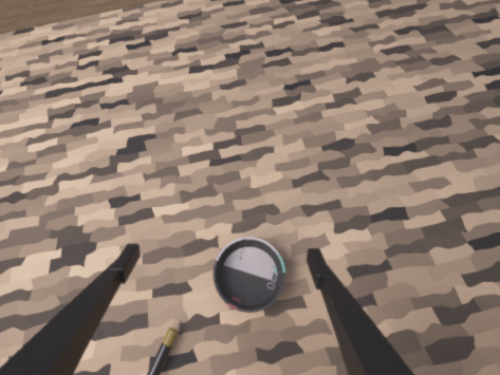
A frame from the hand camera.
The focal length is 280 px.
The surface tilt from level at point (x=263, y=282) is 0°.
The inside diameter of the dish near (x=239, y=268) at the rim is 5 centimeters.
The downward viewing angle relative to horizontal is 64°.
